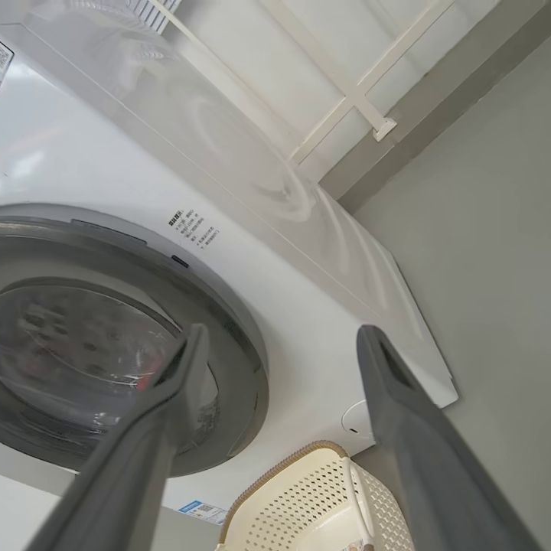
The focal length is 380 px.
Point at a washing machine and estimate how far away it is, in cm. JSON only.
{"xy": [58, 211], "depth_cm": 37.5}
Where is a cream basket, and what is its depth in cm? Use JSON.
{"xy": [292, 515], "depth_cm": 65.0}
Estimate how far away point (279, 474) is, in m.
0.61
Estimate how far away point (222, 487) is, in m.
0.71
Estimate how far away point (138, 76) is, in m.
0.45
